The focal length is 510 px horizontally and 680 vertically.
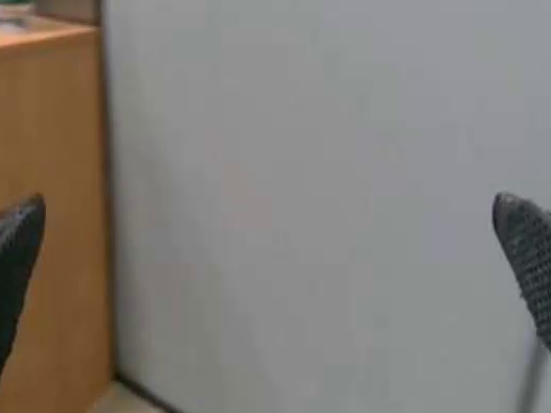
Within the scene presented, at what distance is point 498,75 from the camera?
442 mm

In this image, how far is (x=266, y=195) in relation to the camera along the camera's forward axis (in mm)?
578

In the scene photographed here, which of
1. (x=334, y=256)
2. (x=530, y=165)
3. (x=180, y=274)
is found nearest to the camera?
(x=530, y=165)

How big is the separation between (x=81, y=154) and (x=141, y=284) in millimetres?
166

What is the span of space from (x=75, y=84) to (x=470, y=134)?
0.440 meters

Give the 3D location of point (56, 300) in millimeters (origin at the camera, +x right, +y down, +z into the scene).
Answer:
(-291, 93, 650)

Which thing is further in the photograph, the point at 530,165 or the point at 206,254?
the point at 206,254

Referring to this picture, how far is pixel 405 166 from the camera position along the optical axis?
1.636 ft

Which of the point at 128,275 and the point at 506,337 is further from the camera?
the point at 128,275

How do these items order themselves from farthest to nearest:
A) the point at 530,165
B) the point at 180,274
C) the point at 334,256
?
the point at 180,274 > the point at 334,256 > the point at 530,165

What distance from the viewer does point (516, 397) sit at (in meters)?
0.516

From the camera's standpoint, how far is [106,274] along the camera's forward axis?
72.5cm

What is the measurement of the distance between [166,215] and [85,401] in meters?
0.269

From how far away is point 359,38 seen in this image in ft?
1.586

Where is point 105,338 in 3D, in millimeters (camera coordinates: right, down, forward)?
(-258, 149, 752)

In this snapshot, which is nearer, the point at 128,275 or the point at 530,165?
the point at 530,165

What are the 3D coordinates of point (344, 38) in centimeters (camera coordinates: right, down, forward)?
(6.4, -12.0, 49.0)

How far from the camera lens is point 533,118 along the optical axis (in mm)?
439

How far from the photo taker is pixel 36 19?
63.2 cm

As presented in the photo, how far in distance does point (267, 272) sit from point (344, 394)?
139mm

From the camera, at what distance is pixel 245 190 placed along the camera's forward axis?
1.933 feet

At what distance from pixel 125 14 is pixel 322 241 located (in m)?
0.309

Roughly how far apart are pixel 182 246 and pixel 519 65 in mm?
408
